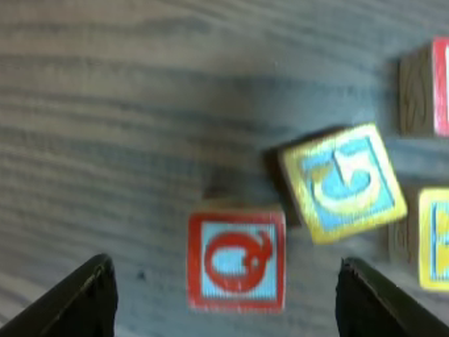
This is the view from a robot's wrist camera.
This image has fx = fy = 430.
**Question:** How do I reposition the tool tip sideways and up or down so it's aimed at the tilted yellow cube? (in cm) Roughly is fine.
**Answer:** right: 3 centimetres and up: 0 centimetres

